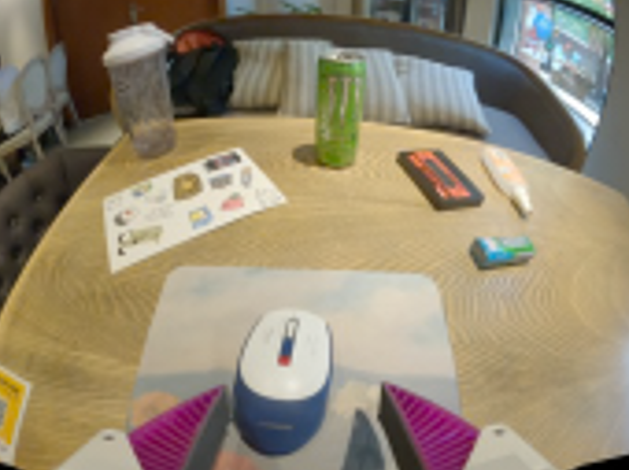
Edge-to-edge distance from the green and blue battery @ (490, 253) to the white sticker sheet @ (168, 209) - 22 centimetres
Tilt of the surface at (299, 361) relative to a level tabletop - 20 degrees
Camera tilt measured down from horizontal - 45 degrees
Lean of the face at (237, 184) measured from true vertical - 89 degrees
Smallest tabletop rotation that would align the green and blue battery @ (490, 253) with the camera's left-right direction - 3 degrees
